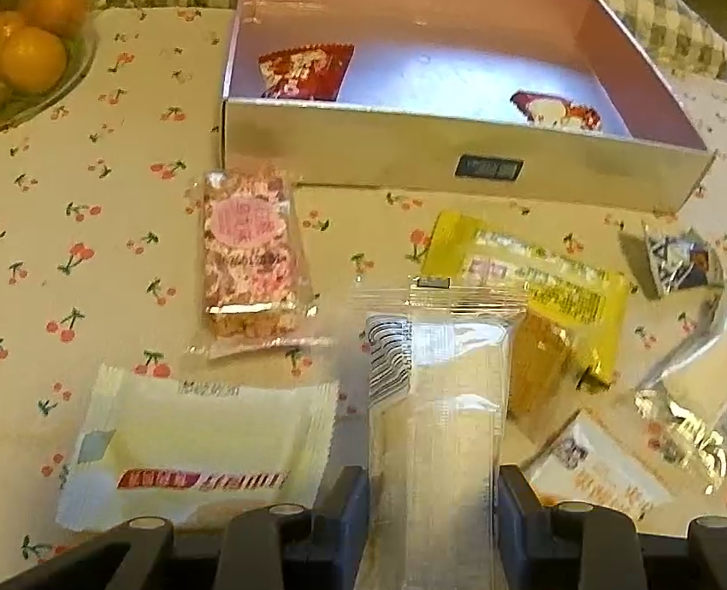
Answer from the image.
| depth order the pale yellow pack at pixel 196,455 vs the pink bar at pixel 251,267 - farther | pink bar |
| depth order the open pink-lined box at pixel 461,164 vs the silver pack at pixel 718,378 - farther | open pink-lined box |
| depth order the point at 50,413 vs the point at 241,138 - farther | point at 241,138 |
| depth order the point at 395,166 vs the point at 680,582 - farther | point at 395,166 |
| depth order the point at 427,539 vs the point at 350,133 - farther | point at 350,133 |
